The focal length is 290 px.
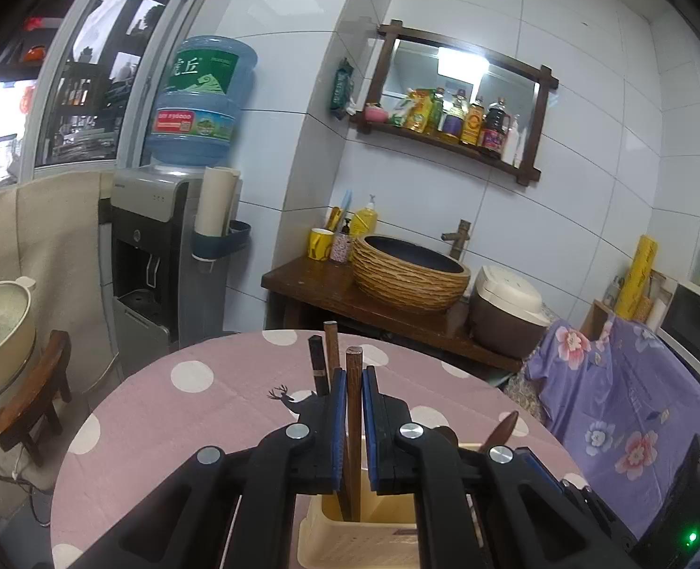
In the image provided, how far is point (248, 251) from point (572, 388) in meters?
1.067

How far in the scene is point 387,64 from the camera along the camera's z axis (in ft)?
3.020

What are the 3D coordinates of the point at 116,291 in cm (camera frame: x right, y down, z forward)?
(-76.1, 1.0, 71.4)

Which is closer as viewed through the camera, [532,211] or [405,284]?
[405,284]

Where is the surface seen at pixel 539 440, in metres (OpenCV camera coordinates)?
(0.356, 0.285, 0.393)

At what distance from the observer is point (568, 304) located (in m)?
1.020

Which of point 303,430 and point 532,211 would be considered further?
point 532,211

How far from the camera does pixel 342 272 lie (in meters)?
0.983

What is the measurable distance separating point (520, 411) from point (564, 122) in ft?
3.744

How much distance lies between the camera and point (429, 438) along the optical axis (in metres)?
0.070

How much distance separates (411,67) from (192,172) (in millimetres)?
945

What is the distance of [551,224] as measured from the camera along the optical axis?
0.957m

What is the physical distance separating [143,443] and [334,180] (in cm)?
108.5

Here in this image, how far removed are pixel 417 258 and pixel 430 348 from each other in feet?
1.213

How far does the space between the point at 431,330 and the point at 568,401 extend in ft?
1.568

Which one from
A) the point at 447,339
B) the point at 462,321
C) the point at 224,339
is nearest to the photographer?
the point at 224,339

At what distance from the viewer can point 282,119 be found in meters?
0.726

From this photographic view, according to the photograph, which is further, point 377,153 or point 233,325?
point 377,153

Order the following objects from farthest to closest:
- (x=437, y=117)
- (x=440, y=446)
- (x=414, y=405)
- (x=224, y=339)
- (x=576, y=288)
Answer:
(x=576, y=288), (x=437, y=117), (x=224, y=339), (x=414, y=405), (x=440, y=446)

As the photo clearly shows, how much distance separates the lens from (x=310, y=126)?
769mm

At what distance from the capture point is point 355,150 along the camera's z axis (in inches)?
42.71

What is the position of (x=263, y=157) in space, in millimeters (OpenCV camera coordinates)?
(-256, -380, 772)

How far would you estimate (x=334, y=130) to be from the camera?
0.938 m
